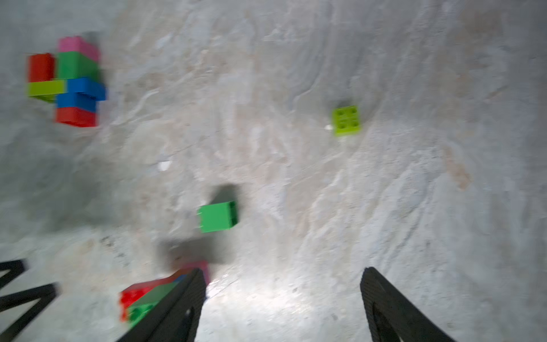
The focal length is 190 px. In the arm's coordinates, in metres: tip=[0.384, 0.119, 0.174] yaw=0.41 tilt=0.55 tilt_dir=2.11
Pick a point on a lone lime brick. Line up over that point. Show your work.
Lone lime brick: pixel (346, 120)
Going straight down, the gripper lands at: (289, 218)
Offset right in the picture ≈ 0.074 m
Offset up in the picture ≈ 0.122 m
Picture right, in the arm's axes = (cos(yaw), sin(yaw)) = (cos(0.41), sin(0.41)) = (0.917, 0.399)
Picture up, in the arm's axes = (-sin(yaw), cos(yaw)) = (-0.399, 0.917)
Move = offset right × picture right + offset up × picture up = 0.074 × (0.917, 0.399) + 0.122 × (-0.399, 0.917) = (0.019, 0.141) m
Target = tip + move = (0.384, 0.119) + (0.019, 0.141) = (0.403, 0.260) m
Distance to move = √(0.019² + 0.141²) = 0.142 m
Lined up already (within 0.02 m)? 0.142 ≥ 0.02, so no
